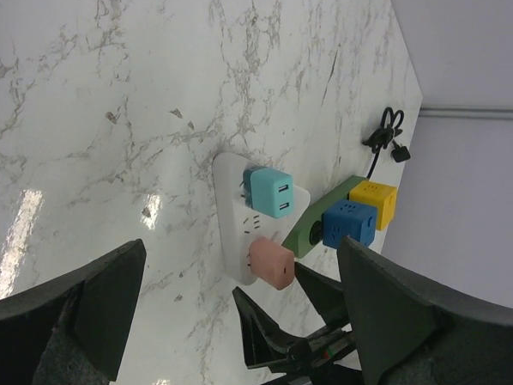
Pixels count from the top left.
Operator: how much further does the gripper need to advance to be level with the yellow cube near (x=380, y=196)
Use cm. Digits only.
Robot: 26.5
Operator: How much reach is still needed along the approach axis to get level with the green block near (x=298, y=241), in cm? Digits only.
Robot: 17.2
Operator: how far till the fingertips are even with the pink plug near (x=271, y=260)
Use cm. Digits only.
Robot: 9.2
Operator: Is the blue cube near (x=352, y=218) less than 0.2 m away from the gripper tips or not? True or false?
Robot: False
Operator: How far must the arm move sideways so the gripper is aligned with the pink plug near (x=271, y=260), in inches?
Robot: right by 1.2
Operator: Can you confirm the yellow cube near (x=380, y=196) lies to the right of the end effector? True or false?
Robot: True
